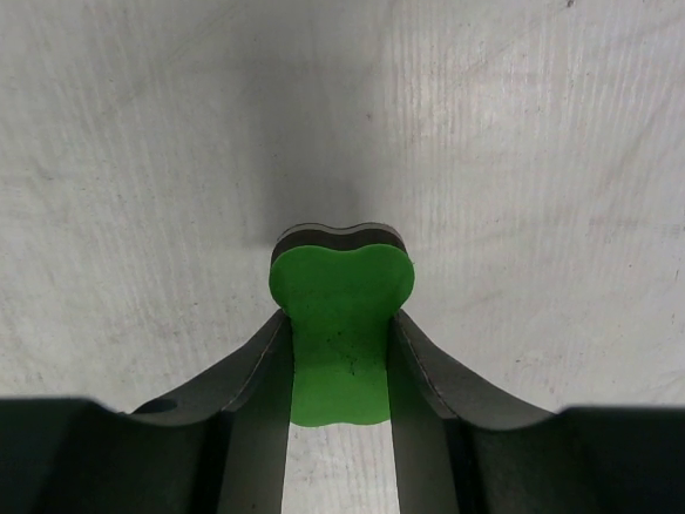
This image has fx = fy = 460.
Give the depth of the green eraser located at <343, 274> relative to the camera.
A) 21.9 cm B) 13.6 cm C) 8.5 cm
B
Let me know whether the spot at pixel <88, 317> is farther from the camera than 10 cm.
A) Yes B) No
A
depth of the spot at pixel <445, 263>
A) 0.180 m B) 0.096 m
A
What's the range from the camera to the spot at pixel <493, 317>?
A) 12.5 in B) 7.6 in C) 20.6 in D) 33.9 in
B
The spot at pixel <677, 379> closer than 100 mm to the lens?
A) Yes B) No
B
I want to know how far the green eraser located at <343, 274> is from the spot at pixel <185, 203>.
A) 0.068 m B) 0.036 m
A
